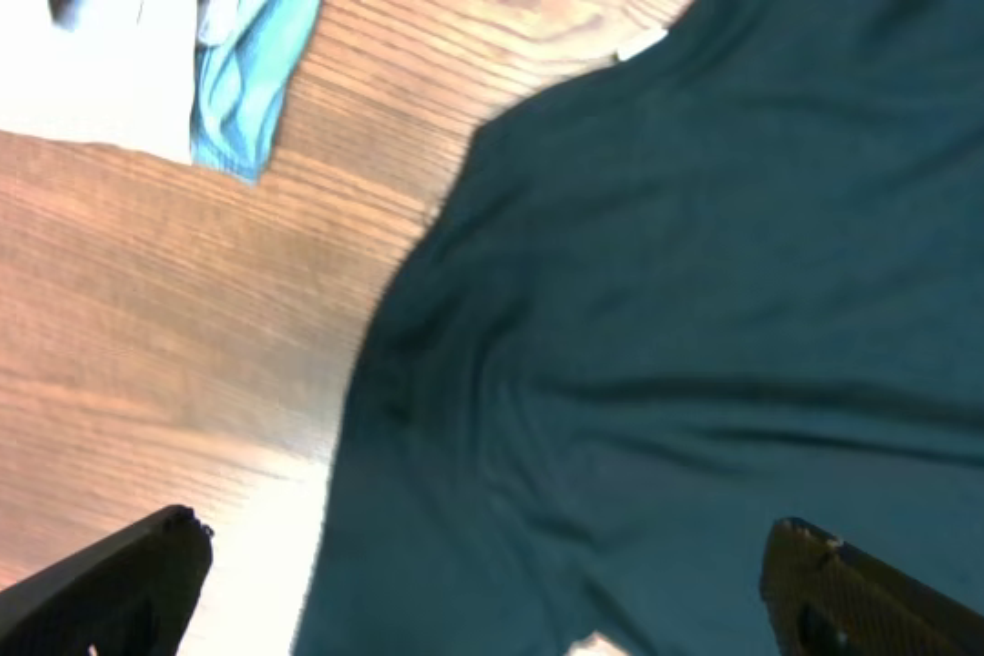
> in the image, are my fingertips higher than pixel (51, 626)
Yes
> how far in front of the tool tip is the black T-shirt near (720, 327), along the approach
22.9 centimetres
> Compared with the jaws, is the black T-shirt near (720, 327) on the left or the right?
Right
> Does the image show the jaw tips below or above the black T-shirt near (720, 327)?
Below
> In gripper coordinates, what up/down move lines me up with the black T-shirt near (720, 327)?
7.3 centimetres down
